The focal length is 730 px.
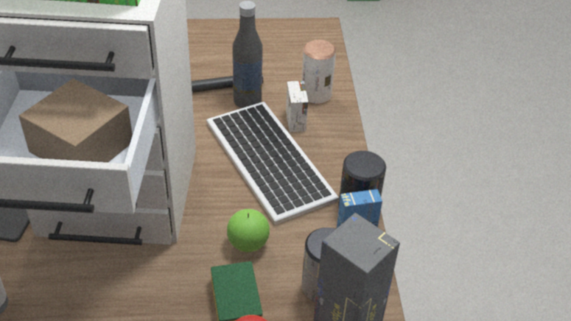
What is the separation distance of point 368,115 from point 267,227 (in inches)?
61.00

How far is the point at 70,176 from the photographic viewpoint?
2.910 feet

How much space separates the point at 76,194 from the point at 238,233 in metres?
0.348

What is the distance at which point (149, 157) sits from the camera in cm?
109.1

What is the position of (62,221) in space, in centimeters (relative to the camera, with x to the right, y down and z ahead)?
(-37.0, 10.1, 120.6)

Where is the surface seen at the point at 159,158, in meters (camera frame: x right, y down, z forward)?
(-0.189, -0.003, 1.093)

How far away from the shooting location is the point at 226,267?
1.172 metres

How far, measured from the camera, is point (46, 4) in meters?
0.955

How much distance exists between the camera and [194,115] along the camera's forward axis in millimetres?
1488

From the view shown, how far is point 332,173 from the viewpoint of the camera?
1.381 m

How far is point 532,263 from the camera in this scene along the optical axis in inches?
87.66

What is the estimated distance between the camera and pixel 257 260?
122.5cm

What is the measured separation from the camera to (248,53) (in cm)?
141.1

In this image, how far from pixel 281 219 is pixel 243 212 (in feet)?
0.294

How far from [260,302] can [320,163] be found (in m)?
0.362

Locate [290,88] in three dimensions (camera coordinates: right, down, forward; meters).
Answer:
(0.010, -0.142, 1.436)

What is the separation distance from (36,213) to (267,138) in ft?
1.502
